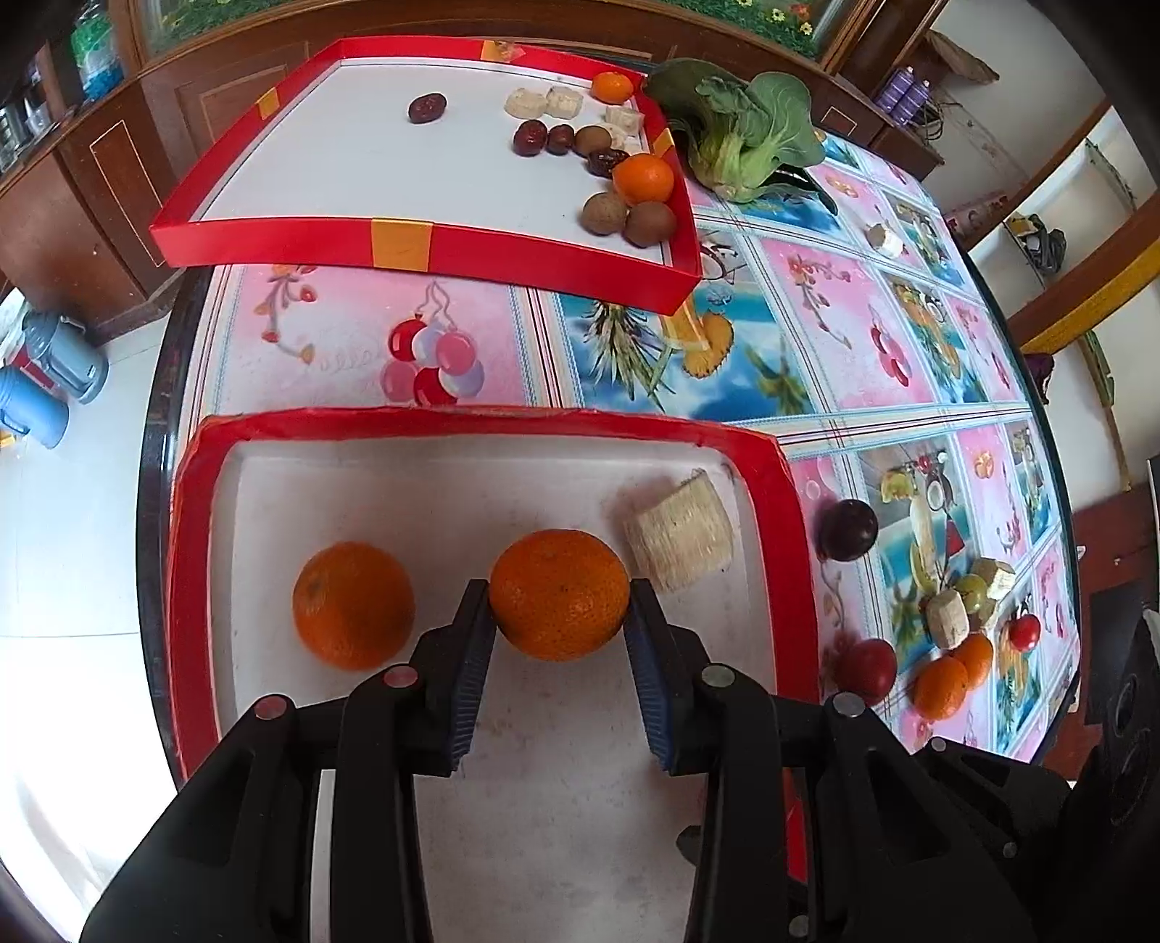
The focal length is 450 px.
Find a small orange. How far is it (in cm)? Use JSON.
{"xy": [557, 590], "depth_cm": 10.0}
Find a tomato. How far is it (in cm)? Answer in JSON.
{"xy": [868, 669], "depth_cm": 14.3}
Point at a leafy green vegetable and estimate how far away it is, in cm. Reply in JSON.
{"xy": [743, 132], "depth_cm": 19.2}
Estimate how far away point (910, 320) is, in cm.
26.3
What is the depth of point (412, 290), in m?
0.17
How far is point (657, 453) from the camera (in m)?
0.16
